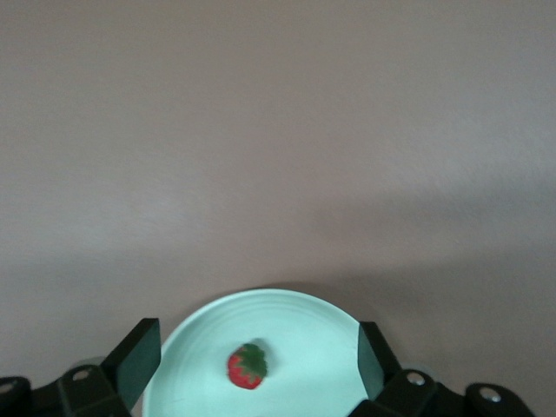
(1) From where this photo was taken, how far away is pixel (67, 69)? A rough figure will do.
Solution: 288 mm
(2) how far is it pixel (239, 169) to pixel (109, 86)
A rough figure will do.
Solution: 134 mm
(3) what is distance of pixel (82, 124) to the camera
A rough figure will do.
Solution: 287 mm
(4) How far back from the lens is pixel (436, 71)? A rough figure will do.
Solution: 274 mm
(5) What is the distance between the camera and pixel (228, 272)? A rough figure will do.
Solution: 281 mm
